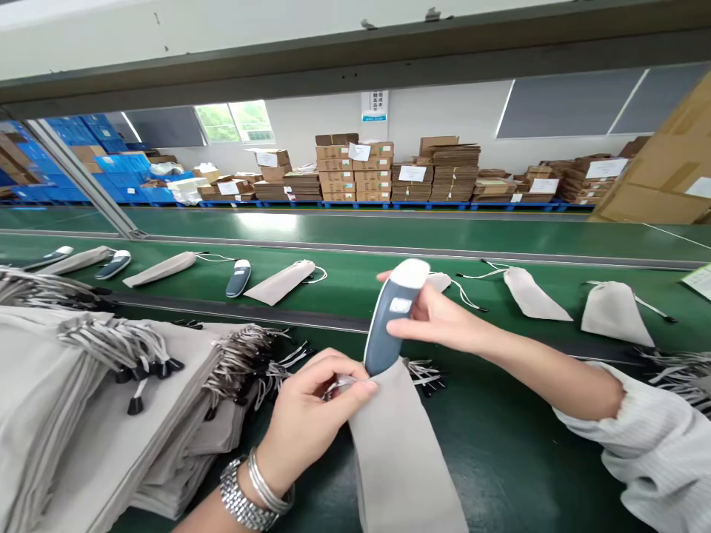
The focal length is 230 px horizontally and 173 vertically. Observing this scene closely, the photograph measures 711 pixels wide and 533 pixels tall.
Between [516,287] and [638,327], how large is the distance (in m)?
0.180

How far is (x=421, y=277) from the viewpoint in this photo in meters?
0.235

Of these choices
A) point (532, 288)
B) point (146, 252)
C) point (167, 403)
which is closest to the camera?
point (167, 403)

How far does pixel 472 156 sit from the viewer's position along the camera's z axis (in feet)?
9.132

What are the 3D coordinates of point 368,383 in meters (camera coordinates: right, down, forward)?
(0.012, 0.142, 0.211)

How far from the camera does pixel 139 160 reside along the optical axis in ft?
13.321

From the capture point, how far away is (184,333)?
0.236m

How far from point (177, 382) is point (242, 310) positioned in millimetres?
283

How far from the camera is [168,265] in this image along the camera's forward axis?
2.041ft

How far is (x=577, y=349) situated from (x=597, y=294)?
0.187 m

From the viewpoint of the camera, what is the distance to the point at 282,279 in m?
0.523

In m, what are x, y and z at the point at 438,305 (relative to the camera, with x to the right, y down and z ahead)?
(0.082, 0.051, 0.231)

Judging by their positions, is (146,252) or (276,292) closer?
(276,292)

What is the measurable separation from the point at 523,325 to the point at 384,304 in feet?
1.114

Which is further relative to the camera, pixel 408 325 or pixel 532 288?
pixel 532 288

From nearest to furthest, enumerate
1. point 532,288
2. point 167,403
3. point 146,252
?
point 167,403, point 532,288, point 146,252

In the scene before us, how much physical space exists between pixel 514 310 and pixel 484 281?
11.6cm

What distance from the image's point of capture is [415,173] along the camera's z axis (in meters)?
3.146

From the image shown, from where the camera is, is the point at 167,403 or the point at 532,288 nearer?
the point at 167,403

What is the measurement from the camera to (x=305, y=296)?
0.534 m

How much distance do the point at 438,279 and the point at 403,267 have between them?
0.290 meters

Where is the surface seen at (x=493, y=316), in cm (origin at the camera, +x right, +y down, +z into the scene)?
(26.0, 12.5, 43.9)

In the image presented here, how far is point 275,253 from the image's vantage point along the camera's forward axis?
2.276 ft
